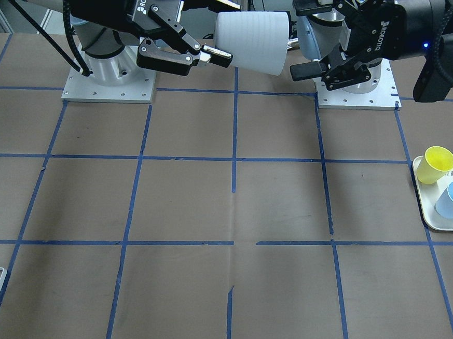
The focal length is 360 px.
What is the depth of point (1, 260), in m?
0.805
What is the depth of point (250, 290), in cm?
80.0
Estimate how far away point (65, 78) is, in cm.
108.2
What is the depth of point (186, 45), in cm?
41.2
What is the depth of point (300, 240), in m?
0.863
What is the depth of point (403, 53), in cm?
41.3
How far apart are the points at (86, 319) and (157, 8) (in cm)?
63.7
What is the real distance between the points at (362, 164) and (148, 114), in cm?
61.6
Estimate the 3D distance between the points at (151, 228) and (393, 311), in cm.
58.2
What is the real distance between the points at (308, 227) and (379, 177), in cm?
25.1
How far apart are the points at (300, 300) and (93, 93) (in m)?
0.812
